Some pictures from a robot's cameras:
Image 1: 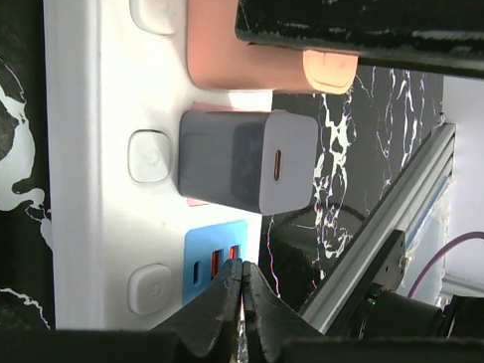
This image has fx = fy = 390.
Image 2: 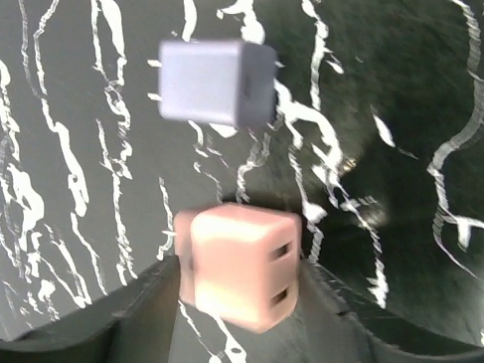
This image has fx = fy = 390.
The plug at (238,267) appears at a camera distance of 136 mm.
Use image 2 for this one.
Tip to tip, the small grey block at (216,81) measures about 42 mm.
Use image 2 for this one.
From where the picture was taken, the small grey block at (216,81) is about 128 mm away.
